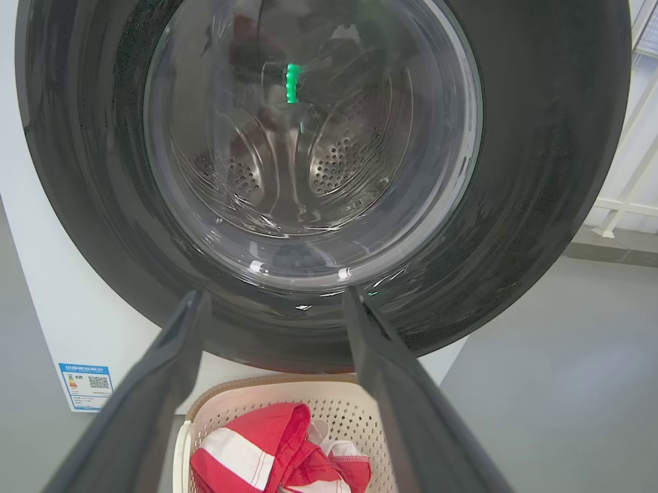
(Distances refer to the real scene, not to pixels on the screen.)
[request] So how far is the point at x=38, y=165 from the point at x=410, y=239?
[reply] approx. 36.1 centimetres
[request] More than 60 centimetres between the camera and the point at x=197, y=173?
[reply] nope
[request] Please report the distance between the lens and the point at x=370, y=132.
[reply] approx. 34.9 centimetres
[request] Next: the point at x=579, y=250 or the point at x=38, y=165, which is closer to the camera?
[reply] the point at x=38, y=165
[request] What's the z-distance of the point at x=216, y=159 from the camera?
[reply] approx. 33.5 centimetres
